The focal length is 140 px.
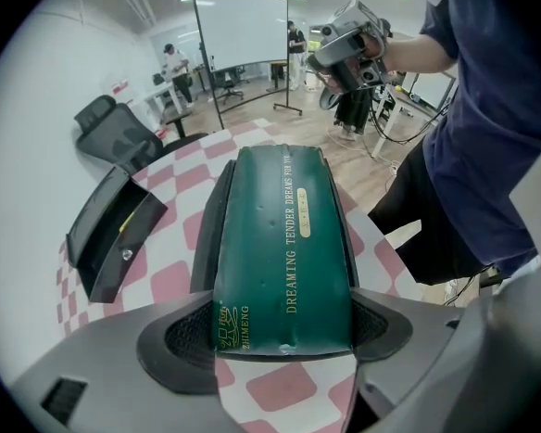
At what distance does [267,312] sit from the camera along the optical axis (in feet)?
0.209

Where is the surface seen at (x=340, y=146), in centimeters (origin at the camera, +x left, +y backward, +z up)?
(-79.4, -140.3, 80.8)

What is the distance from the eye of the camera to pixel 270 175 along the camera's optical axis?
0.341ft

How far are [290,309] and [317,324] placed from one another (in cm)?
1.7

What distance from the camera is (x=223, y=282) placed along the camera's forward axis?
0.073 m

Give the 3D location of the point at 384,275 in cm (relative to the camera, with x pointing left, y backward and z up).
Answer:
(-17.7, -16.8, -9.3)

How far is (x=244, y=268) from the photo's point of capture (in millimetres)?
76

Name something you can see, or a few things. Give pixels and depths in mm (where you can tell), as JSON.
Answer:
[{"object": "open black container", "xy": [103, 254]}, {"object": "green packet", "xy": [282, 250], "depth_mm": 80}]

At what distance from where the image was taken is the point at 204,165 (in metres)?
0.309

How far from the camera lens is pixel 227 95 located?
2.290 m

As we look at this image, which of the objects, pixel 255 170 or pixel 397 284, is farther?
pixel 397 284

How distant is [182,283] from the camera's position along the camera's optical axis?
0.604ft

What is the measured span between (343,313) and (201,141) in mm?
479

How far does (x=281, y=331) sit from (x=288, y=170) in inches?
4.16

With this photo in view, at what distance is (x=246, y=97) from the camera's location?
91.96 inches

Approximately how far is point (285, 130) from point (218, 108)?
838mm

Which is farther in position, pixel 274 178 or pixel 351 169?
pixel 351 169

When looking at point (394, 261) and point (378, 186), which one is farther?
point (378, 186)
